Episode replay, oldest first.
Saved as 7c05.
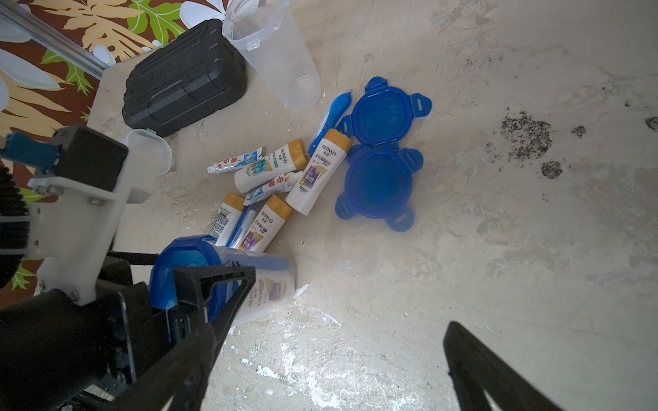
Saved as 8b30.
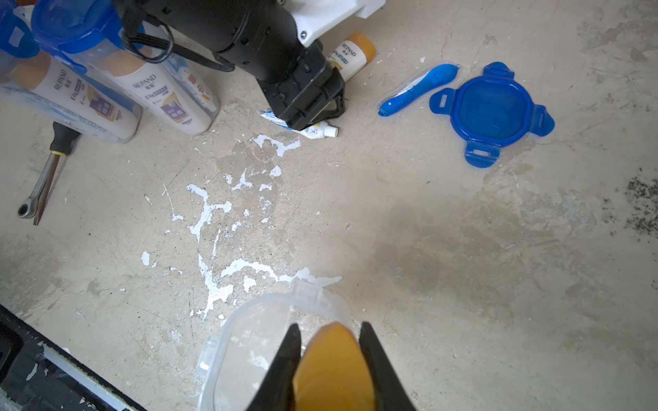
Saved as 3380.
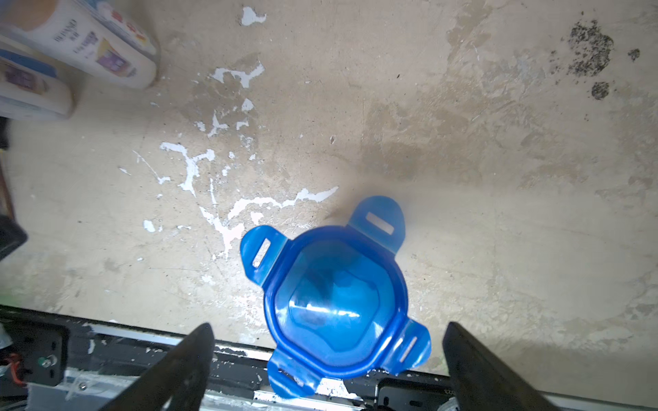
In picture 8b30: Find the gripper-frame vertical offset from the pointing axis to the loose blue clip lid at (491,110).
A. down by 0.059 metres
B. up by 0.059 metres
B
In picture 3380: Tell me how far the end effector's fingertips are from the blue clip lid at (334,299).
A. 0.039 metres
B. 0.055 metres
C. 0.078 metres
A
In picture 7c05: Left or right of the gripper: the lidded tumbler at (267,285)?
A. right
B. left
B
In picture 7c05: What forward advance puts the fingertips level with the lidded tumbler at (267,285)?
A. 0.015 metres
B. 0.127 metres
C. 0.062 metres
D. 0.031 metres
B
